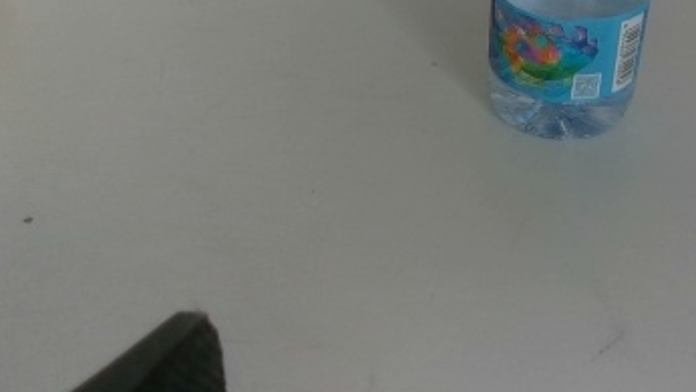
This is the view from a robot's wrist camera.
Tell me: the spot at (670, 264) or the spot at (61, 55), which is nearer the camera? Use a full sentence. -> For the spot at (670, 264) versus the spot at (61, 55), closer to the camera is the spot at (670, 264).
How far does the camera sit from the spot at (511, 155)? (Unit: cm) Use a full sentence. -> Judging by eye, the spot at (511, 155) is 37.5cm from the camera.
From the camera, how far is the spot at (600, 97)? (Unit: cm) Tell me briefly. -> The depth of the spot at (600, 97) is 36.3cm.
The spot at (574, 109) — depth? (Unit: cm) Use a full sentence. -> The camera sees the spot at (574, 109) at a depth of 36.7cm.
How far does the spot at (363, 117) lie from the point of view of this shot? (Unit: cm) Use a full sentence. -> The spot at (363, 117) has a depth from the camera of 40.0cm.
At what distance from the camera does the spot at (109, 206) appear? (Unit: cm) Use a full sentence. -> The picture puts the spot at (109, 206) at a depth of 35.9cm.
